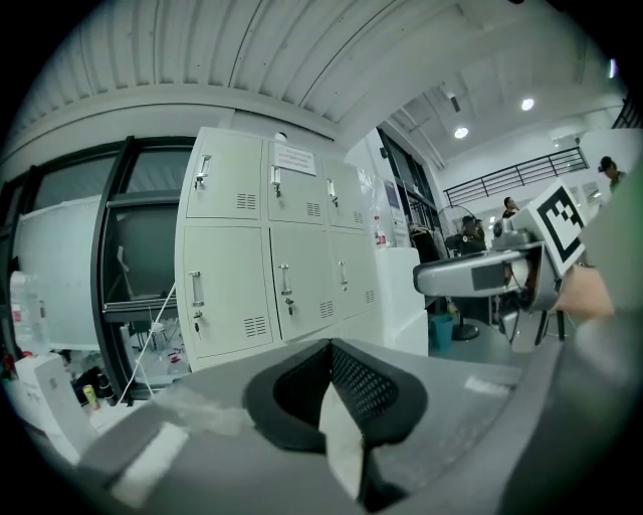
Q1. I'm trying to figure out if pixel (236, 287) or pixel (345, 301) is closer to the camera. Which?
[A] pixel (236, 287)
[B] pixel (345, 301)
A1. A

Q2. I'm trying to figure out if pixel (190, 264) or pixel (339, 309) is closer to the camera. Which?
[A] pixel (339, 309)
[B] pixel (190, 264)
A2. B

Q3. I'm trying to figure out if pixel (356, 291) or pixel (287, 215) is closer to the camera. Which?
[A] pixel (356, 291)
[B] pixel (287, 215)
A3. B

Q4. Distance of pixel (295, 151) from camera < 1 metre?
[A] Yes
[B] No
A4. A

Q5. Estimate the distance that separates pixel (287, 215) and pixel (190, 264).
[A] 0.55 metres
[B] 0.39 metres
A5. B

